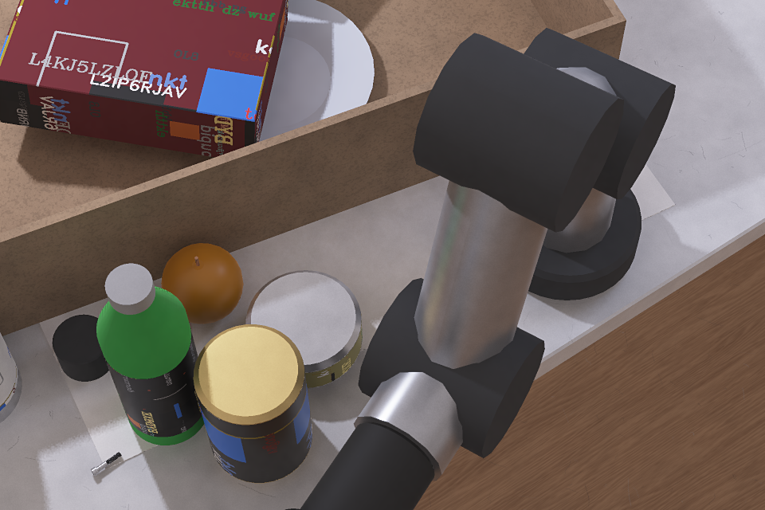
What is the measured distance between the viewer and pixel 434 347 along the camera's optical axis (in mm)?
970

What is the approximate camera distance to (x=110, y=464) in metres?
1.096

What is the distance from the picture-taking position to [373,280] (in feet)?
3.837

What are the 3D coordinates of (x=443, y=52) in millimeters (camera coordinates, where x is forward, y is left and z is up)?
(1276, -51, 169)

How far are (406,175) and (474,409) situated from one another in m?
0.281

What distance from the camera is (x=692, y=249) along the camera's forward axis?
1.181m

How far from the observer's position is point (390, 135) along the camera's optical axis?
1.140m

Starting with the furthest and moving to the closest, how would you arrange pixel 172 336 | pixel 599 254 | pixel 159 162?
pixel 159 162 → pixel 599 254 → pixel 172 336

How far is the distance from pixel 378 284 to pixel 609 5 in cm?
27.4

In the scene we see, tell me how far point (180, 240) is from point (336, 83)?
20.6 centimetres

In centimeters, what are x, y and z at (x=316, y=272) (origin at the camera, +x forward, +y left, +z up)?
(113.4, 4.9, -1.3)

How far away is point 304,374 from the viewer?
101.2cm

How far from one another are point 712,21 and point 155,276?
518mm

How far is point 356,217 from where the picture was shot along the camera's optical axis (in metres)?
1.198

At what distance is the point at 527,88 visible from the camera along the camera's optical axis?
0.863m

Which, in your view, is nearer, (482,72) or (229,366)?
(482,72)

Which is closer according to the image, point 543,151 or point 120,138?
point 543,151
